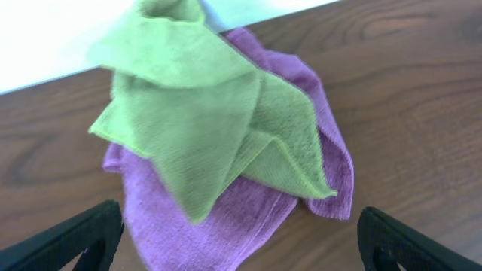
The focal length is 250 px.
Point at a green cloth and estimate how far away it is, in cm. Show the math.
Position in the image: (203, 113)
Endpoints: (107, 34), (287, 192)
Size in the image = √((287 - 107)² + (192 - 34)²) = 240 px
Real size ≈ 16.5 cm
Depth = focal length × real size / size in the image = 250 × 16.5 / 240 = 17.2 cm
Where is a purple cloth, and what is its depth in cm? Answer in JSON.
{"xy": [178, 245], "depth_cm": 16.4}
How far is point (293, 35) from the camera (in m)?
0.275
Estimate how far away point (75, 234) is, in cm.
6.9
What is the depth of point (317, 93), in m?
0.216
